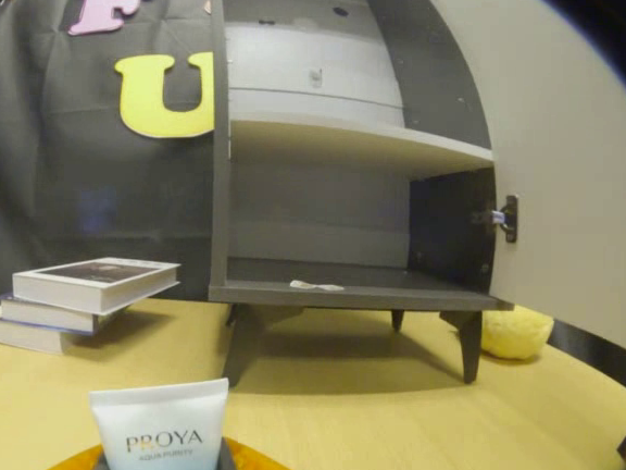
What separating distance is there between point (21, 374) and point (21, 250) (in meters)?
0.645

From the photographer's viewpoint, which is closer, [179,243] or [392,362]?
[392,362]

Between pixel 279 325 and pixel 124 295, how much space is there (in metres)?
0.350

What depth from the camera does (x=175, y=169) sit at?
0.847 m

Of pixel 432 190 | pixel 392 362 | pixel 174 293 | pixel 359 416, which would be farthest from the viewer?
pixel 174 293

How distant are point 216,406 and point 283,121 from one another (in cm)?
34.7

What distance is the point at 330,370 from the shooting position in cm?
50.7

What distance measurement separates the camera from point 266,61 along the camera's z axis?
26.99 inches

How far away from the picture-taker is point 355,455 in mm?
292

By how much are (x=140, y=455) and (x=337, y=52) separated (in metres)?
0.869

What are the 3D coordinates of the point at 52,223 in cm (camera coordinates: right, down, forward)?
(-69.7, -5.8, 75.2)

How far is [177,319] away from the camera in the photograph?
0.664 m

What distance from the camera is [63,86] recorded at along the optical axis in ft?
2.539

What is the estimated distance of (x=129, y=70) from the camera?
83.9cm

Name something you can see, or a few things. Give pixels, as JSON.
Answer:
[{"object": "dark cabinet", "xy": [342, 114]}]

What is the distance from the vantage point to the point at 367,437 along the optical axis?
328mm

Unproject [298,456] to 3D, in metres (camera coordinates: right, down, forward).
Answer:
(0.009, 0.237, 0.278)

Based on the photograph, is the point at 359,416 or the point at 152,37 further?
the point at 152,37
